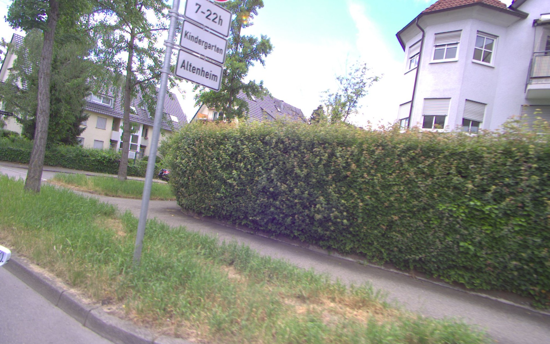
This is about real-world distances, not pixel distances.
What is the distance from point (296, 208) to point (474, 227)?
10.2 ft

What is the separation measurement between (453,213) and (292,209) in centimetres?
294

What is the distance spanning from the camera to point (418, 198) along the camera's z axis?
4.91 meters

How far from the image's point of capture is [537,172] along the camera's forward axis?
4156 millimetres

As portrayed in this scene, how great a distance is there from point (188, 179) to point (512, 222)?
712 centimetres

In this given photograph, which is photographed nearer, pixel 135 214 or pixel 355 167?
pixel 355 167

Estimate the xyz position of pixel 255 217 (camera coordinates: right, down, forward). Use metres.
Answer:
(-0.49, 0.85, 6.57)

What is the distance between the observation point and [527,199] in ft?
13.4

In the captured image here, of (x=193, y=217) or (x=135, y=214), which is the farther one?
(x=193, y=217)

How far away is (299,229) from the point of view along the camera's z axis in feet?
20.2

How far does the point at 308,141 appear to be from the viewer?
600 cm

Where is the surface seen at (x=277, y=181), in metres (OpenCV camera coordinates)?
(0.02, 0.03, 6.11)

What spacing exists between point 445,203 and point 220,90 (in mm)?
3962

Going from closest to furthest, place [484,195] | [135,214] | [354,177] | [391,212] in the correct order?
1. [484,195]
2. [391,212]
3. [354,177]
4. [135,214]

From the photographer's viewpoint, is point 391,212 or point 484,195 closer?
point 484,195

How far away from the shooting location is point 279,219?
6255 millimetres

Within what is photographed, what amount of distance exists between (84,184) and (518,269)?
12818 mm

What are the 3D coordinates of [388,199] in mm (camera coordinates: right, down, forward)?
(2033, 337, 5099)

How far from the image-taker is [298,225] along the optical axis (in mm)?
6077

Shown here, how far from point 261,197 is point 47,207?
390 centimetres

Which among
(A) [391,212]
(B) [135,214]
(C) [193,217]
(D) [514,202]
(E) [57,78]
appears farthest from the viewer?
(E) [57,78]

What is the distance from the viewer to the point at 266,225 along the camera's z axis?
662 centimetres

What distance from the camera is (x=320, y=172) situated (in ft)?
18.7
